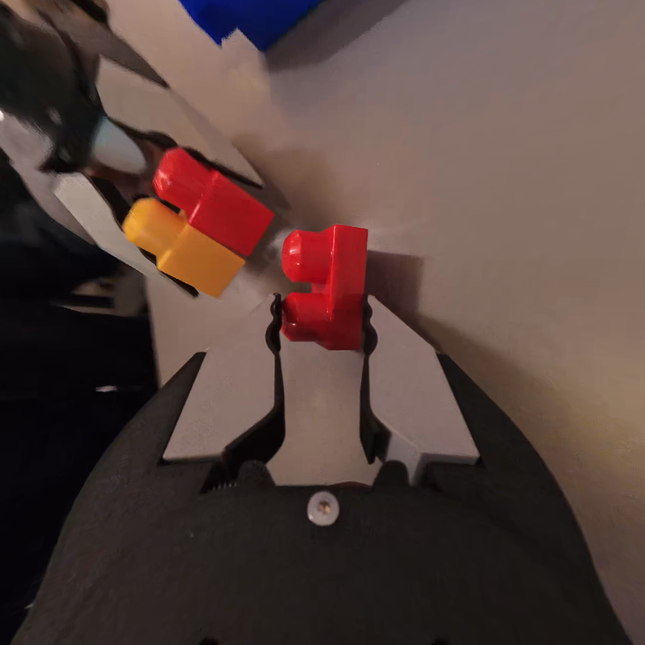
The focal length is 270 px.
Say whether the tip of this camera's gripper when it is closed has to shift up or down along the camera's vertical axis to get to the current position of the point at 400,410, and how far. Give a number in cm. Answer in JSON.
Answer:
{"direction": "down", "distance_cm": 3.8}

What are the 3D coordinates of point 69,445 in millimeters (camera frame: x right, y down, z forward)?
(-300, 146, 321)

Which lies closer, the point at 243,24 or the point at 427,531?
the point at 427,531

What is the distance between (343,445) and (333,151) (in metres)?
0.202

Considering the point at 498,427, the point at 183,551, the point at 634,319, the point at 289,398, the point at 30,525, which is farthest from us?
the point at 30,525

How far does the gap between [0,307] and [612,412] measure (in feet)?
1.799

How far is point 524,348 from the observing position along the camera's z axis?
13.1cm

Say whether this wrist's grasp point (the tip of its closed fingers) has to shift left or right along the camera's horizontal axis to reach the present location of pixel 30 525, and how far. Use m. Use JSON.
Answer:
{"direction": "left", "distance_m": 0.301}

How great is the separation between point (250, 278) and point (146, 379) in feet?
0.943

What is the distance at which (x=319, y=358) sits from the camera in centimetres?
19.3

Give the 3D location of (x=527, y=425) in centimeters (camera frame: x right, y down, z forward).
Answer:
(9.8, 4.9, 13.0)

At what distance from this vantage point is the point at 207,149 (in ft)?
0.460

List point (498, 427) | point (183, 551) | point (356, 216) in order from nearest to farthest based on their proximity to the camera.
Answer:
point (183, 551) → point (498, 427) → point (356, 216)

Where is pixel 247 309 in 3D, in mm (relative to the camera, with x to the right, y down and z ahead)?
(-64, -11, 232)

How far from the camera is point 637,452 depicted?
111mm

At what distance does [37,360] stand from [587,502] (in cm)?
49.2

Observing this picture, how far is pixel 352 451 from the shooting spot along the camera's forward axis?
0.585 ft

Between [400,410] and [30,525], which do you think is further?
[30,525]

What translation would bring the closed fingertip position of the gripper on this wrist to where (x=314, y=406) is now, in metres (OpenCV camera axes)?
(-0.005, 0.075, 0.042)

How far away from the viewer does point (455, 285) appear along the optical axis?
5.81 inches

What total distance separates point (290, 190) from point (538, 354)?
19.0 centimetres

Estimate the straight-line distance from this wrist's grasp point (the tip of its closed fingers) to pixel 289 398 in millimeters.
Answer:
94

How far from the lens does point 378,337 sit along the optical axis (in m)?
0.101

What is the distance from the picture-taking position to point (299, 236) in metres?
0.134

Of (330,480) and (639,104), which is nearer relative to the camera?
(639,104)

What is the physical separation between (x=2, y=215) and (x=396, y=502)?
21.88 inches

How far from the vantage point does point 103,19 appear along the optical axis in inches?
30.56
